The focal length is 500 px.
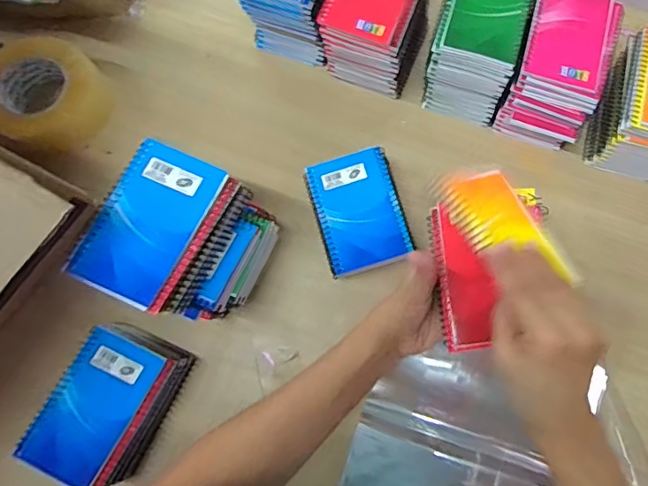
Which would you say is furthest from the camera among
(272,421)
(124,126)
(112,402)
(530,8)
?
(124,126)

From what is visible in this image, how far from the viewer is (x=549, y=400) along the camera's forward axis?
32.9 cm

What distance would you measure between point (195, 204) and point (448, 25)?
317 mm

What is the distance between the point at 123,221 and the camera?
1.587ft

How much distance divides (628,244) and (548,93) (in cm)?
22.5

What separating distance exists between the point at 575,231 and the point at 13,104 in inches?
28.96

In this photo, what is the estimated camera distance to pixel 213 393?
2.061ft

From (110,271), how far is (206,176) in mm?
111

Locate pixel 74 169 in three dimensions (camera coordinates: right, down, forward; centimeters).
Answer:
(-30.3, -9.9, 71.3)

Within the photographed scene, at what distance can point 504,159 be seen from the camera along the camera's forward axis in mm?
626

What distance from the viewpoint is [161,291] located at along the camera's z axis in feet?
1.531

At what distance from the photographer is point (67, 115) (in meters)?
0.694

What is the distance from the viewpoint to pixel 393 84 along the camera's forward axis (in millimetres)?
622

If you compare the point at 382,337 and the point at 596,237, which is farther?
the point at 596,237

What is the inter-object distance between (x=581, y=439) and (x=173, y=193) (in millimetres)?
391

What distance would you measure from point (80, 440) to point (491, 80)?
1.836ft

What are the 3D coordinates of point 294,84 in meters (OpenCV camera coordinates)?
(-0.035, -0.222, 0.701)

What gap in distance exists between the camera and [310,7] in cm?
55.0

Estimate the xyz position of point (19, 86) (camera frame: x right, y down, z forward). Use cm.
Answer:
(-37.3, -20.5, 71.8)

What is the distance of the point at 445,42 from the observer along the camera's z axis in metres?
0.511

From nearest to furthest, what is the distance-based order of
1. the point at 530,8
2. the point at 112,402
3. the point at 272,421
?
the point at 272,421 → the point at 530,8 → the point at 112,402

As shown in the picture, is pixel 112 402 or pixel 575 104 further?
pixel 112 402

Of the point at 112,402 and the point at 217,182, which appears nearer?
the point at 217,182
